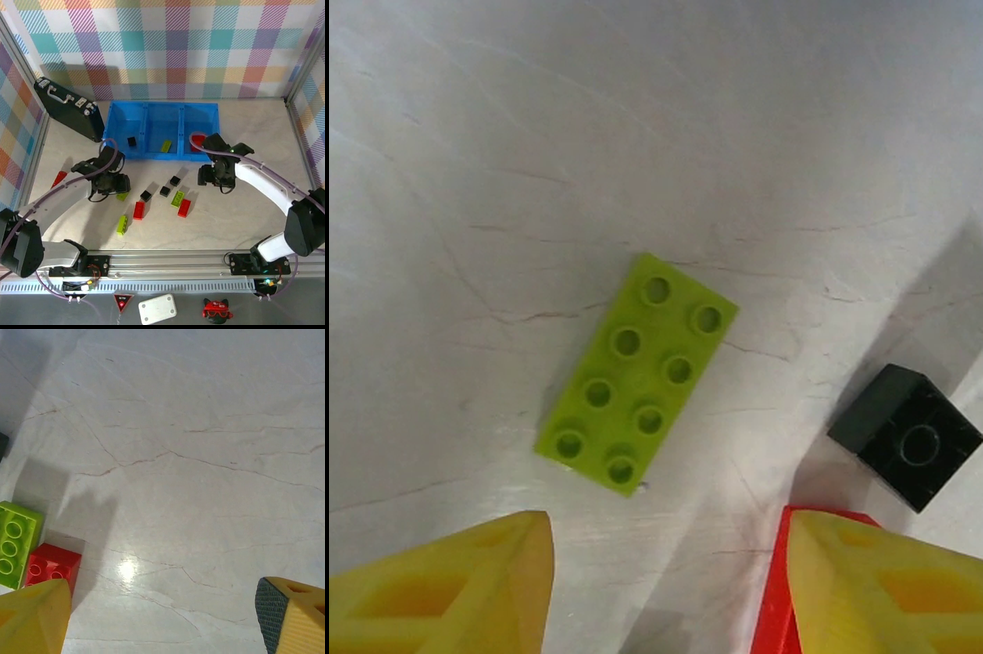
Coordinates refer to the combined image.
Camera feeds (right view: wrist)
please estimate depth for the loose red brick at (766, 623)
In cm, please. ~17.9 cm.
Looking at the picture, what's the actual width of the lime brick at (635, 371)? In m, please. ~0.031 m.
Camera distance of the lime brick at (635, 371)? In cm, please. ~14.9 cm.
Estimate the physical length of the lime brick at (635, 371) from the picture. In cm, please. ~6.2 cm.
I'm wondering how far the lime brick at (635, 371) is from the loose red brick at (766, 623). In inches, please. ~3.9 in.
